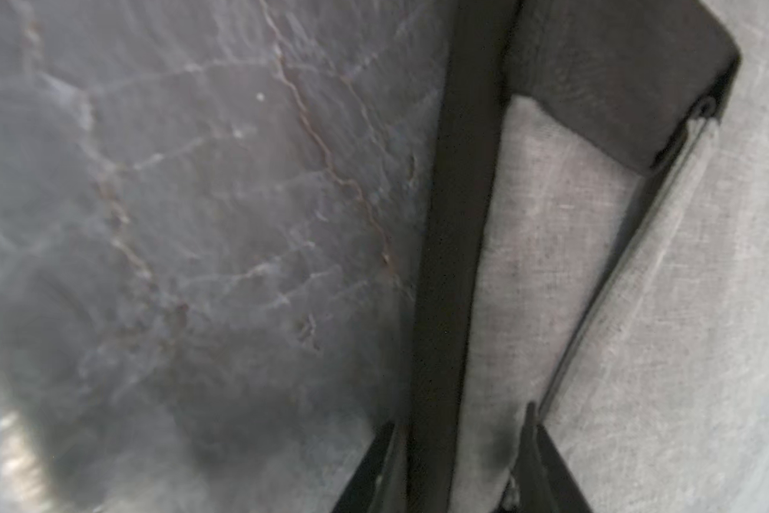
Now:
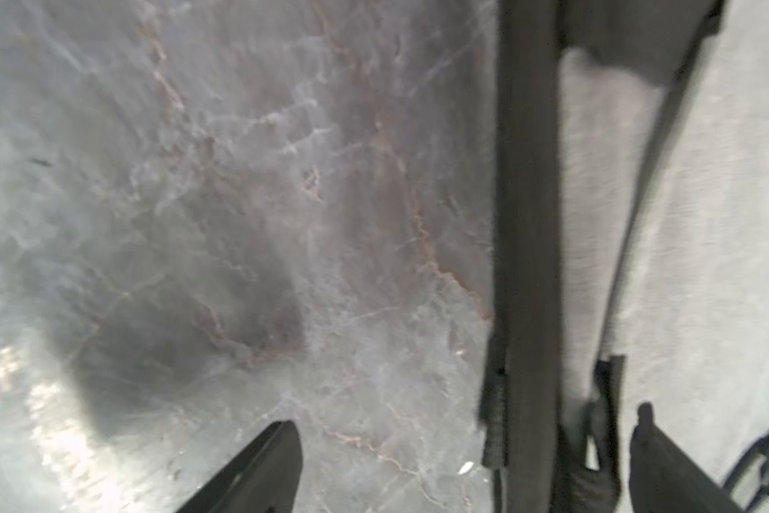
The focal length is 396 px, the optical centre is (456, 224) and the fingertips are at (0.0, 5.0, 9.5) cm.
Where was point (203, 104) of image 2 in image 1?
[176, 267]
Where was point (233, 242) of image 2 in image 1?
[209, 418]
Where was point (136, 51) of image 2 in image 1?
[89, 219]
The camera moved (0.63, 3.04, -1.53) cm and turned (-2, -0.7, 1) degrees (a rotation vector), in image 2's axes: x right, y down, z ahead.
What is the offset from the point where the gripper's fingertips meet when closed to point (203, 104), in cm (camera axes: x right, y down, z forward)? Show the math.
Match in image 1: (176, 267)
Lens distortion: small
Without the rotation = (176, 267) rotated by (2, 0.7, -1) degrees = (185, 258)
Parallax in y = 258 - 104 = 154 px
Pixels from centre = 258 - 224 = 34 px
Depth = (focal length · move down - pixels from centre · move ahead) / parallax = (396 · 3.04 - 34 · (-1.53)) / 154 = (1203.84 - (-52.02)) / 154 = 1255.86 / 154 = 8.2 cm
Right of the camera ≈ -5.3 cm
Down from the camera ≈ -2.3 cm
Offset = (right, down, depth) - fingertips = (-5.3, -2.3, 8.2) - (0.0, 5.0, 9.5) = (-5.3, -7.3, -1.3) cm
Would closing now pinch that exact spot? no
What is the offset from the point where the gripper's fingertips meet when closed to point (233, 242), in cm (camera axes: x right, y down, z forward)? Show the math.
Match in image 1: (209, 418)
Lens distortion: small
Without the rotation = (209, 418) rotated by (2, 0.7, -1) degrees = (223, 404)
Parallax in y = 404 - 242 = 162 px
Pixels from centre = 404 - 224 = 180 px
Depth = (focal length · move down - pixels from centre · move ahead) / parallax = (396 · 3.04 - 180 · (-1.53)) / 162 = (1203.84 - (-275.4)) / 162 = 1479.24 / 162 = 9.1 cm
Right of the camera = (x - centre x) · depth / focal length = (233 - 456) · 9.1 / 396 = -5.1 cm
Down from the camera = (y - centre y) · depth / focal length = (242 - 224) · 9.1 / 396 = 0.4 cm
Offset = (right, down, depth) - fingertips = (-5.1, 0.4, 9.1) - (0.0, 5.0, 9.5) = (-5.1, -4.6, -0.4) cm
Would closing now pinch that exact spot? no
